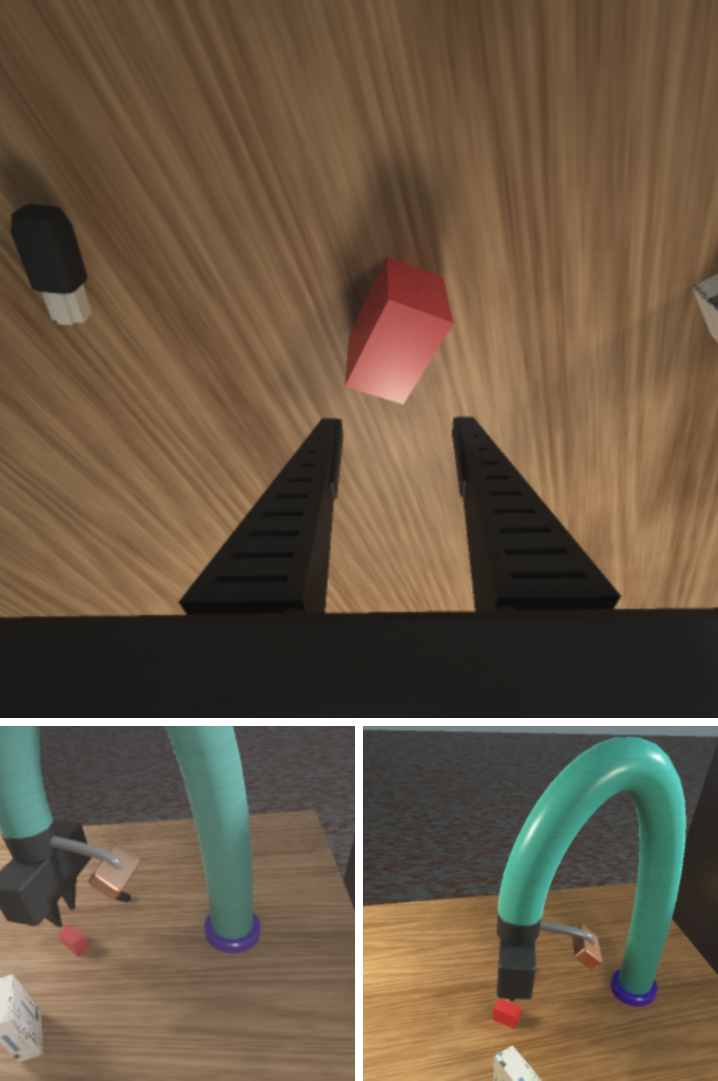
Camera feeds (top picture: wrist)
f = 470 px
Looking through the camera, the block @ (396, 331) is about 0.164 meters away.
From the look of it, the plug @ (52, 261) is 0.172 meters from the camera.
The surface at (604, 127) has a depth from the camera of 0.149 meters.
The 3D distance between the surface at (604, 127) and the block @ (396, 331) comes to 0.096 meters.
The estimated depth of the surface at (530, 117) from the camera is 0.148 meters.
In camera coordinates, the surface at (62, 334) has a depth of 0.210 meters.
